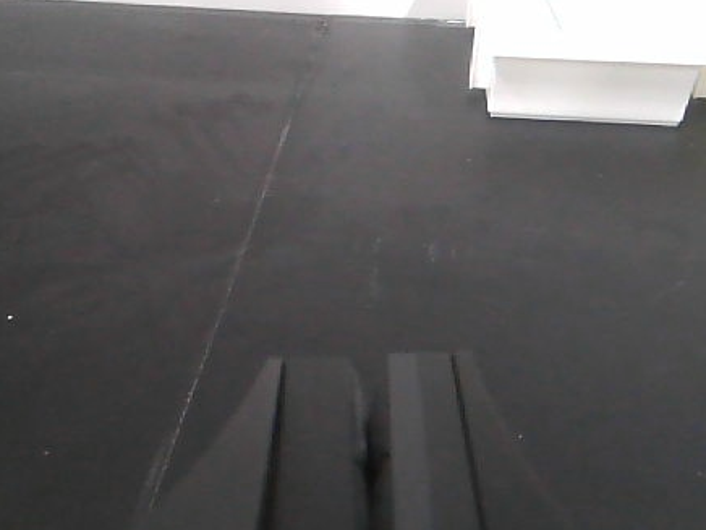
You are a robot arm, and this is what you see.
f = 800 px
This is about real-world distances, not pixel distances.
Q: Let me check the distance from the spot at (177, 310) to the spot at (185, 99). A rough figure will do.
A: 23 cm
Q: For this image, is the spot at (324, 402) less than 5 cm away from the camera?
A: nope
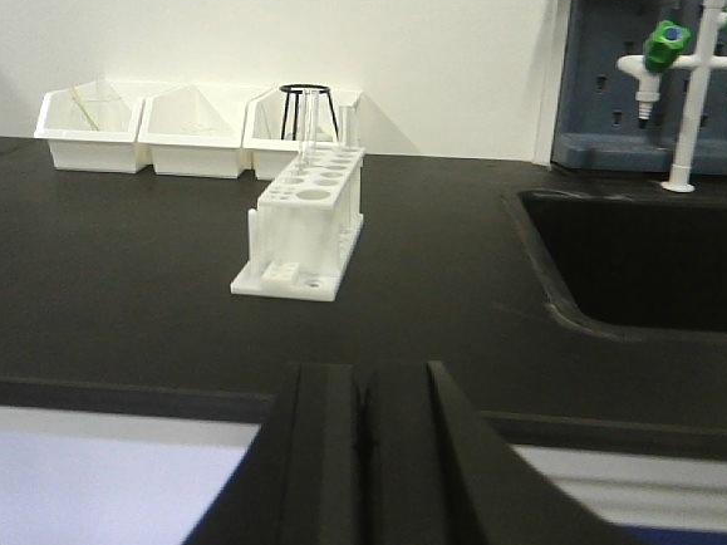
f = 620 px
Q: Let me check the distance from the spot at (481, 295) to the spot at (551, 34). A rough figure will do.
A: 63 cm
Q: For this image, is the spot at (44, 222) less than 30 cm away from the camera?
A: nope
